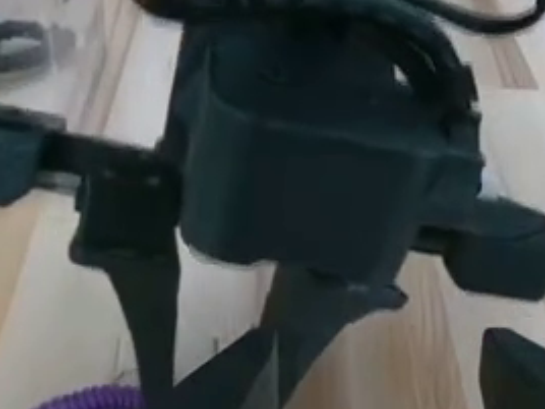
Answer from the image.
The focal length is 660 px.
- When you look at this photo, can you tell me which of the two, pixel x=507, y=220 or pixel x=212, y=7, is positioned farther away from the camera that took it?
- That's pixel x=507, y=220.
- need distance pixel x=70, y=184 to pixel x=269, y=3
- Somewhere around 7 cm.
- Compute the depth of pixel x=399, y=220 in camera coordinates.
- It's 14 cm away.
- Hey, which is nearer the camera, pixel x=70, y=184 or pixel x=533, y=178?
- Pixel x=70, y=184 is in front.
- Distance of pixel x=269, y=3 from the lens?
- Roughly 15 cm from the viewpoint.
